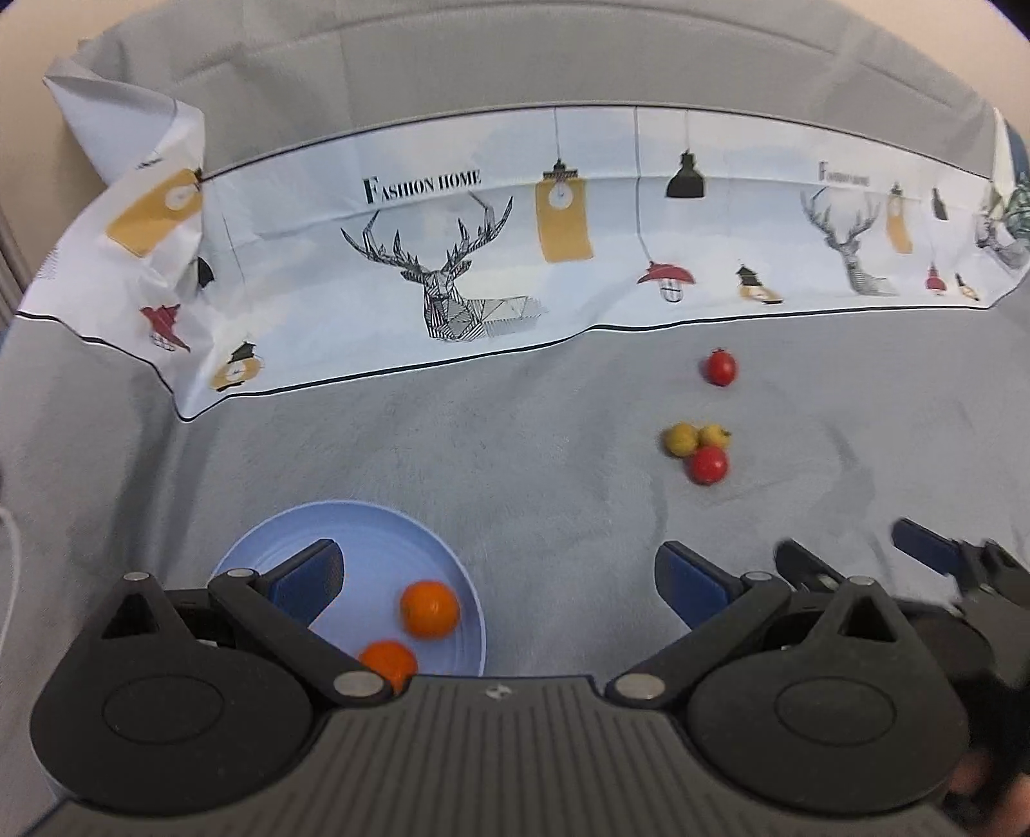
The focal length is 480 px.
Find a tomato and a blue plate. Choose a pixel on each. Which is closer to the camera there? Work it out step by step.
Tomato: pixel (709, 466), depth ~ 34.9 cm
Blue plate: pixel (387, 550), depth ~ 31.2 cm
Compare the depths: 31.2 < 34.9
Closer to the camera: blue plate
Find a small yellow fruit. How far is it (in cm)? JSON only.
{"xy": [681, 437], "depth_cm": 36.9}
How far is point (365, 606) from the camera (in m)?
0.291
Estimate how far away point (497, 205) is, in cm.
49.8
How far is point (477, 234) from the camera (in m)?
0.515
